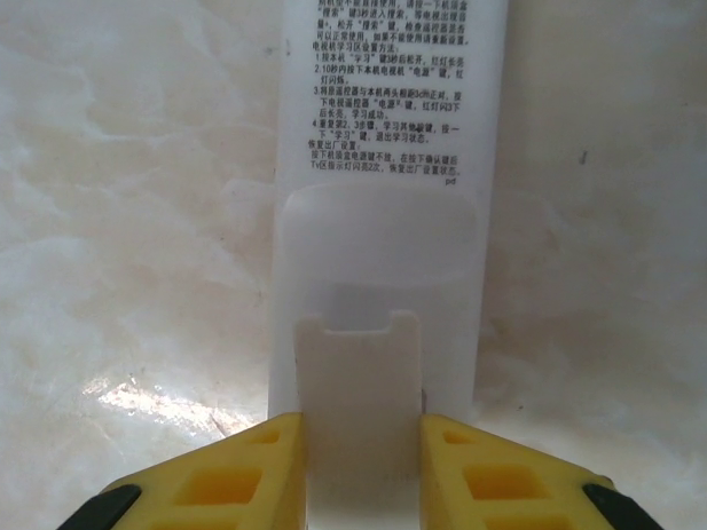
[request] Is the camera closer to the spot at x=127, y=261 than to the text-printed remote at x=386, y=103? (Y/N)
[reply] N
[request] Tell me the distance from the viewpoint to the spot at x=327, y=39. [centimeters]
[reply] 9.4 centimeters
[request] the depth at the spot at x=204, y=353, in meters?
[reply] 0.122 meters
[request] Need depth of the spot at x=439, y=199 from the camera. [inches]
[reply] 3.7 inches
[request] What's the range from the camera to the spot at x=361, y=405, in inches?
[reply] 3.9 inches
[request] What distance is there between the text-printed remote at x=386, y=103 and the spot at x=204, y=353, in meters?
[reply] 0.079 meters
